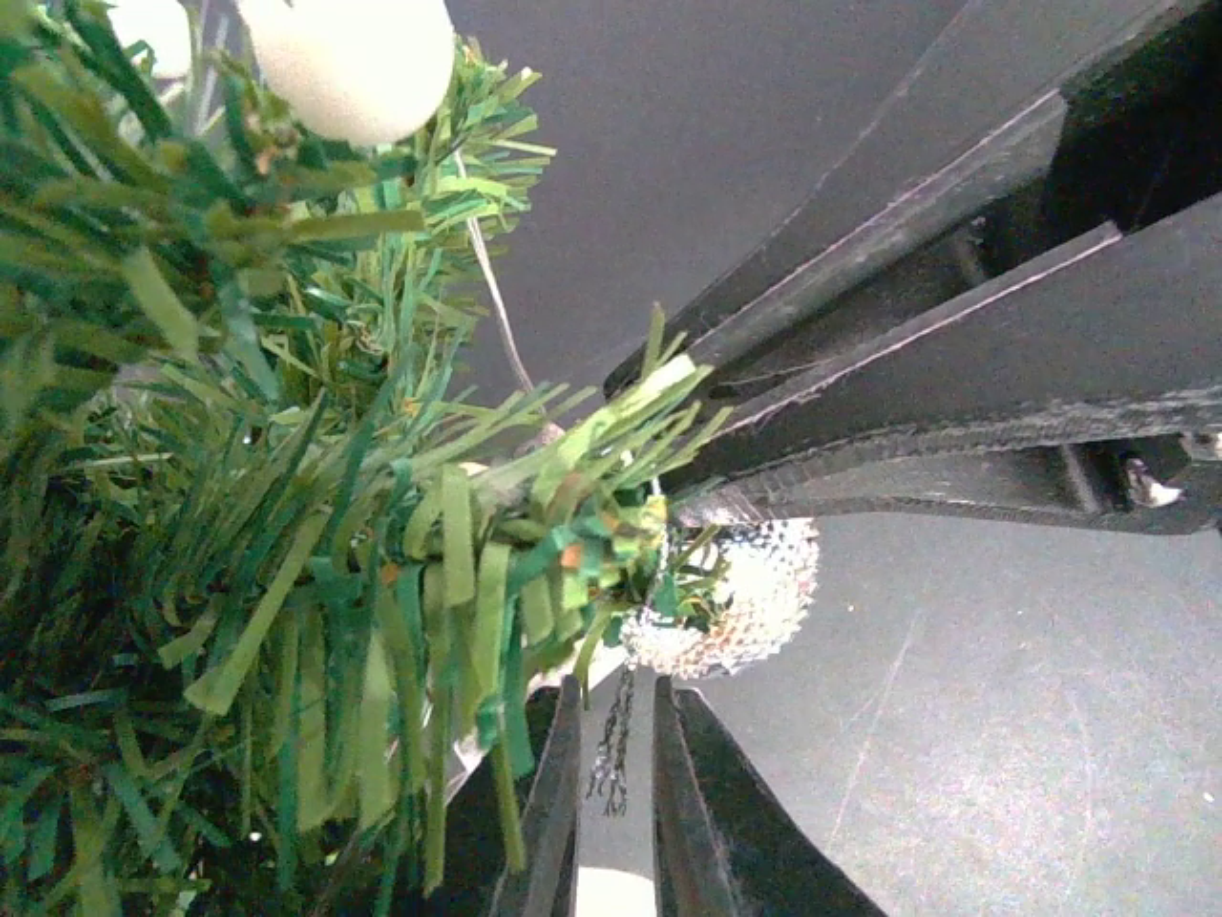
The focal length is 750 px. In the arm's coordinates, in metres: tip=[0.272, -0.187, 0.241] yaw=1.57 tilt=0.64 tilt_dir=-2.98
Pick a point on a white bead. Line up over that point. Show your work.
White bead: at (363, 67)
Going straight down, the gripper lands at: (687, 637)
Offset right in the image ~ -0.012 m
Offset up in the image ~ 0.054 m
Image right, in the arm's axes = (cos(yaw), sin(yaw)) = (cos(1.57), sin(1.57)) = (0.001, 1.000)
Image up, in the arm's axes = (-sin(yaw), cos(yaw)) = (-1.000, 0.001)
Move = offset right * image right + offset up * image up = -0.012 * (0.001, 1.000) + 0.054 * (-1.000, 0.001) = (-0.054, -0.012) m
Target = tip + move = (0.272, -0.187) + (-0.054, -0.012) = (0.218, -0.199) m
Length of the move = sqrt((-0.054)**2 + (-0.012)**2) = 0.055 m
Lined up before the move (within 0.02 m)? 0.055 >= 0.02, so no
